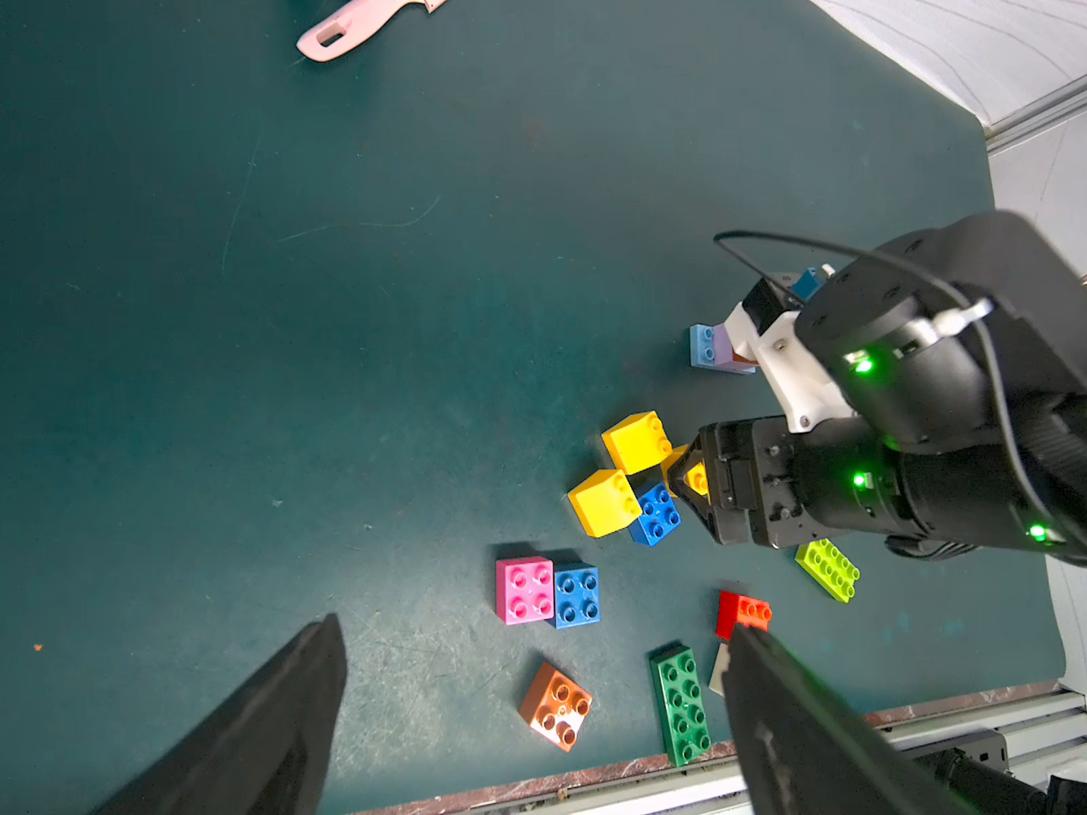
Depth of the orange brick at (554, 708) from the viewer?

Roughly 27 cm from the viewpoint.

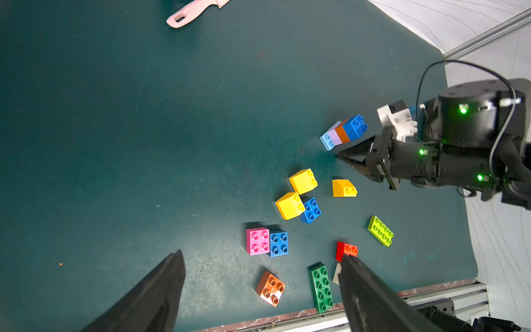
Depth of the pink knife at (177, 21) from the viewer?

Roughly 29 cm from the viewpoint.

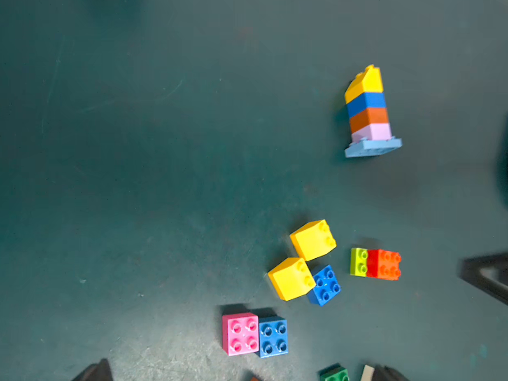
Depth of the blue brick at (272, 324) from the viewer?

Roughly 27 cm from the viewpoint.

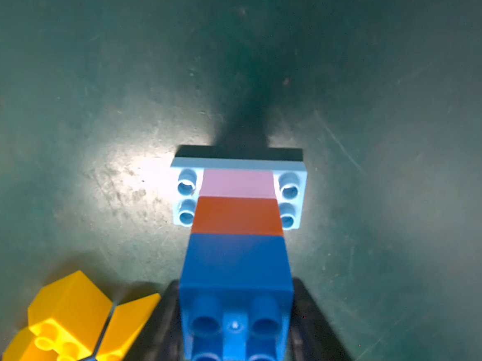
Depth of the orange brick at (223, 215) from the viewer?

Roughly 10 cm from the viewpoint.

